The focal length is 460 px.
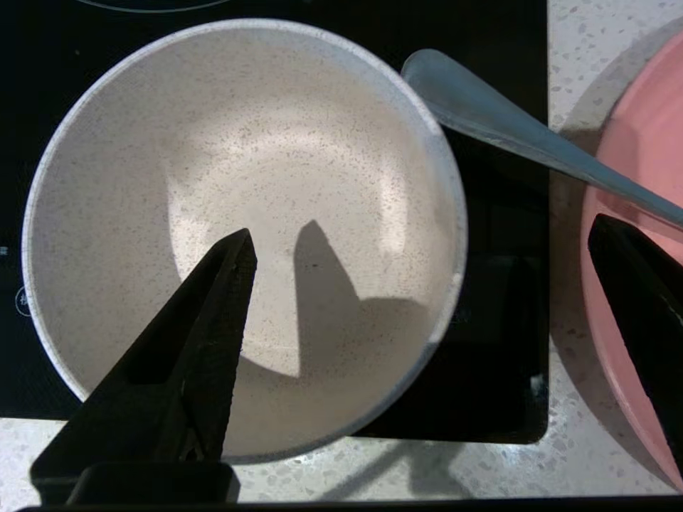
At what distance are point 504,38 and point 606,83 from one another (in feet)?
0.141

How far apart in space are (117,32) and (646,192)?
8.23 inches

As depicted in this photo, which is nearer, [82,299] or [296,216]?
[82,299]

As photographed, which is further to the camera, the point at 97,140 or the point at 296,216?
the point at 296,216

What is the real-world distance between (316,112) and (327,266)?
0.179 feet

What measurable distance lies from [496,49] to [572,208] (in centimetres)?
6.8

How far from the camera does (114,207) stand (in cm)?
15.3

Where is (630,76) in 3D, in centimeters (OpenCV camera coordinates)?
(11.1, -6.9, 16.8)

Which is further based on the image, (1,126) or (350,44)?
(1,126)

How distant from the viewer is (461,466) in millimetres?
155

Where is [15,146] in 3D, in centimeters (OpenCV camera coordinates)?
(-13.1, -4.4, 19.6)

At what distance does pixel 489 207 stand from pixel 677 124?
71mm

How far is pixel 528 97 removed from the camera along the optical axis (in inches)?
6.66

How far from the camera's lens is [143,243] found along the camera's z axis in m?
0.165

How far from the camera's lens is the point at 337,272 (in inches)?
6.64

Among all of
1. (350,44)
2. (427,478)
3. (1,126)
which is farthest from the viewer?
(1,126)

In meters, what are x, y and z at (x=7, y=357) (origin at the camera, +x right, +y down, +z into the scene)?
(-0.127, 0.039, 0.185)

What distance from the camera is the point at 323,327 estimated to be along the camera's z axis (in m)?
0.166

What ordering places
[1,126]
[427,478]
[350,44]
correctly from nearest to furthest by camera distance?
[350,44], [427,478], [1,126]

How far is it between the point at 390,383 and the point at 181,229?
101mm

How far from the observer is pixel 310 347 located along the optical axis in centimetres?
16.6

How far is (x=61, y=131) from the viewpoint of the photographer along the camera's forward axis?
130 millimetres

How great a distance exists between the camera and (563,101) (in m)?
0.170
